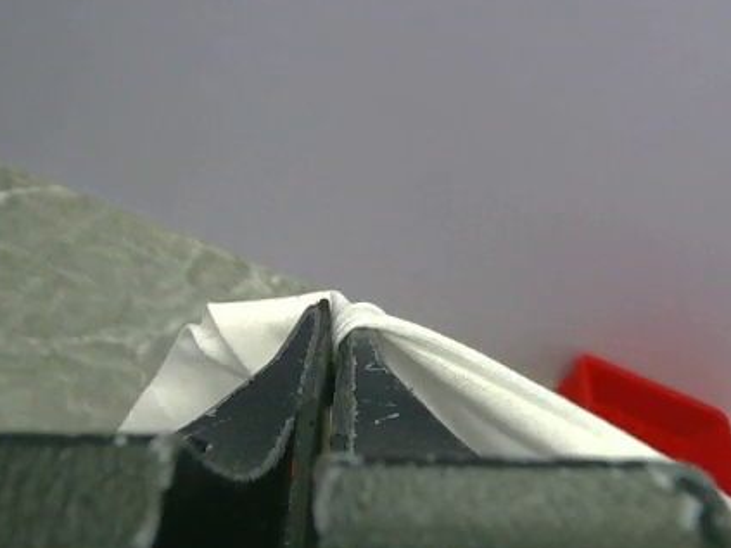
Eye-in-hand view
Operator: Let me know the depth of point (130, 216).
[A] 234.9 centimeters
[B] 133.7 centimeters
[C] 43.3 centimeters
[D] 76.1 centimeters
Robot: [D]
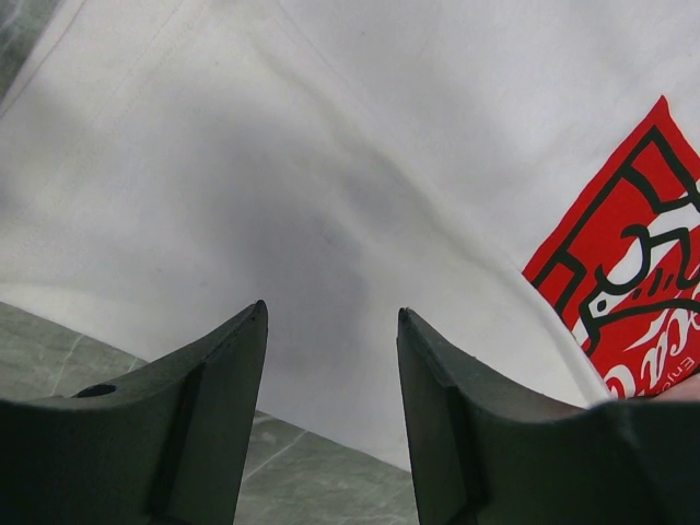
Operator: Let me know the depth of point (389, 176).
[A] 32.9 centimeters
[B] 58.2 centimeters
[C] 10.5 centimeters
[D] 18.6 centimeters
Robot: [D]
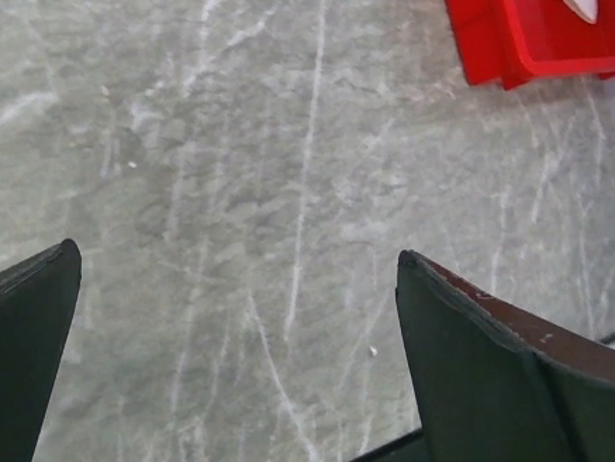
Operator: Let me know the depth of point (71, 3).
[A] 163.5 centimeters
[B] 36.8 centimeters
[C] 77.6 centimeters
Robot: [B]
